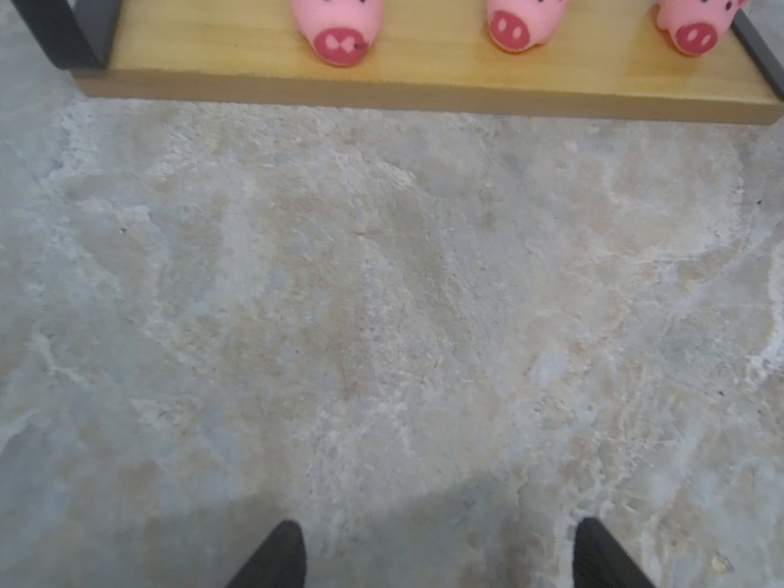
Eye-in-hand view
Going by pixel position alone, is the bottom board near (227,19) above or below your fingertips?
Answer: above
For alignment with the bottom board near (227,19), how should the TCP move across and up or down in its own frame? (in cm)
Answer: left 7 centimeters, then up 10 centimeters
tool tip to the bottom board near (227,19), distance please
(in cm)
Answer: approx 17 centimeters
